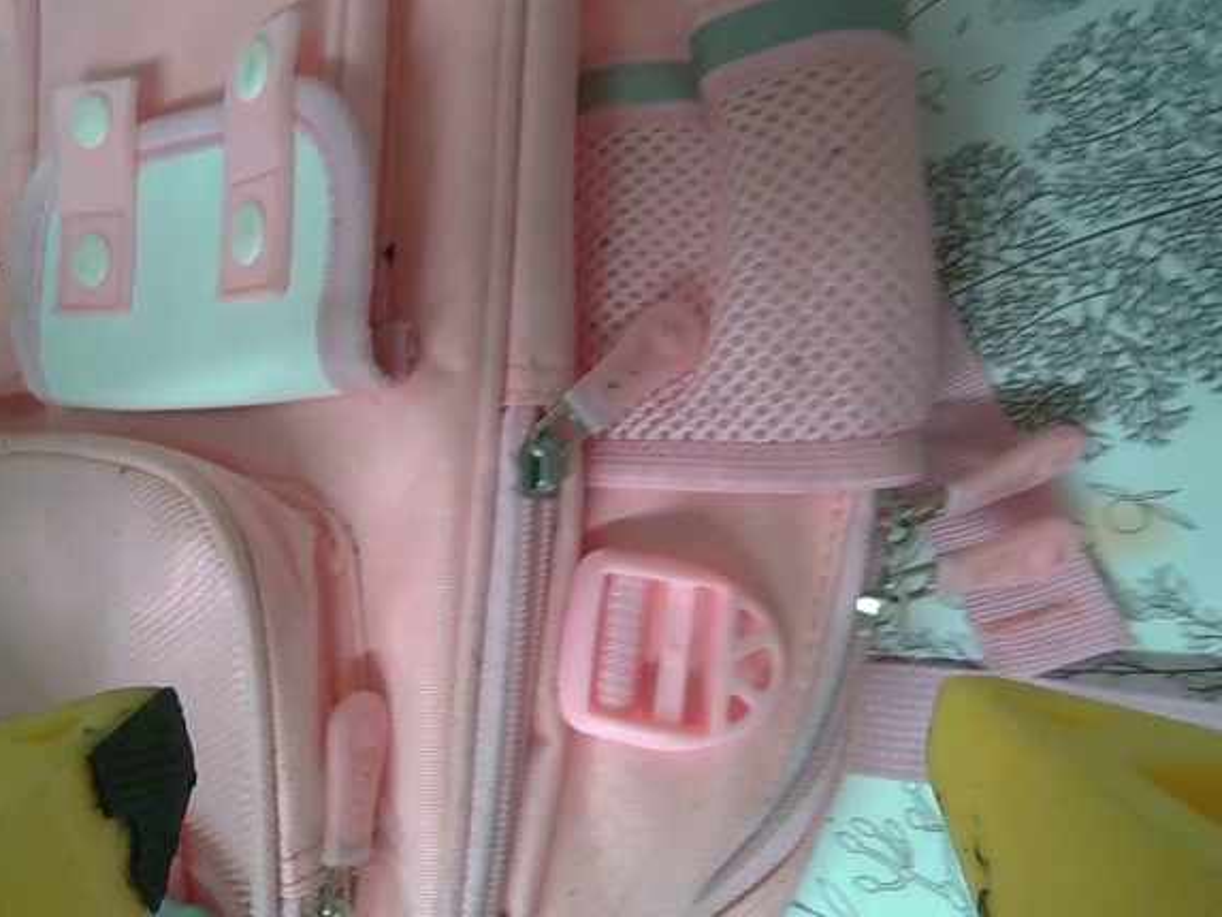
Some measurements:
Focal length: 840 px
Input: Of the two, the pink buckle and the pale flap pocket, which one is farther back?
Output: the pale flap pocket
